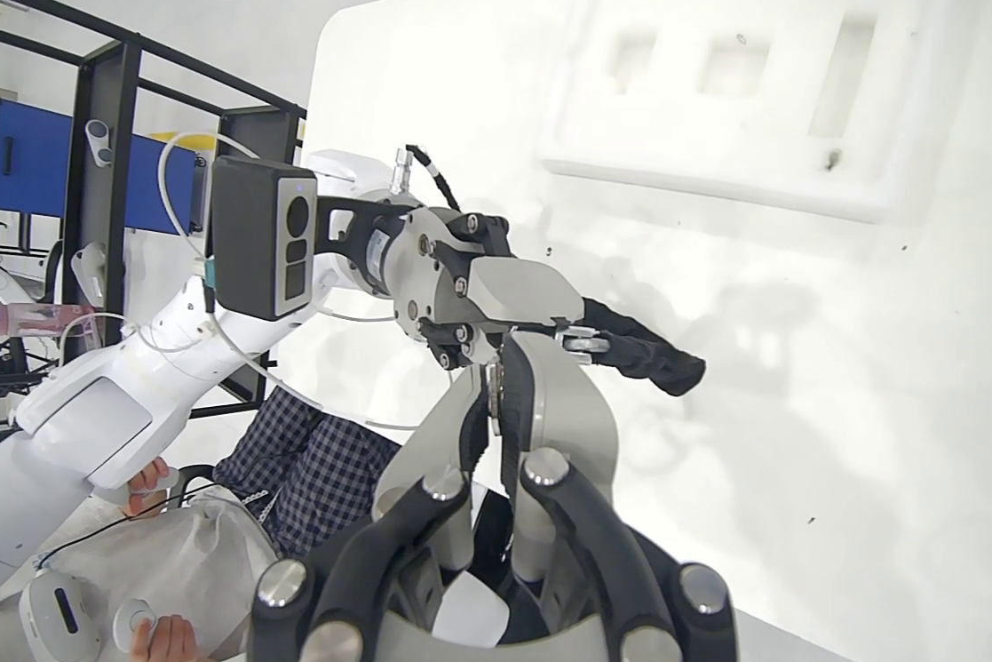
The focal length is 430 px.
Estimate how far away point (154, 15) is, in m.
2.184
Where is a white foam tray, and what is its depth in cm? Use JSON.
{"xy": [767, 69], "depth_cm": 32.8}
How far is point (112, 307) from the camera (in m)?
0.823
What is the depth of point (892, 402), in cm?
32.3
